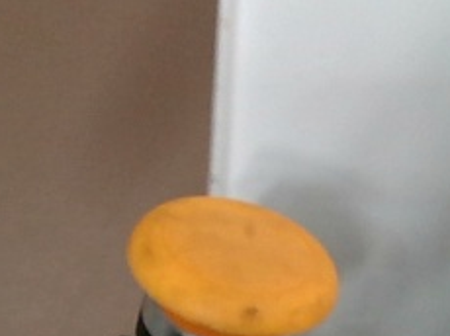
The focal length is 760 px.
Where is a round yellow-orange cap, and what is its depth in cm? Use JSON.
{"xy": [237, 276], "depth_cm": 13.9}
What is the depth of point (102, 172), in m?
0.451
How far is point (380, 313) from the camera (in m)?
0.222
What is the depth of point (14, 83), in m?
0.445
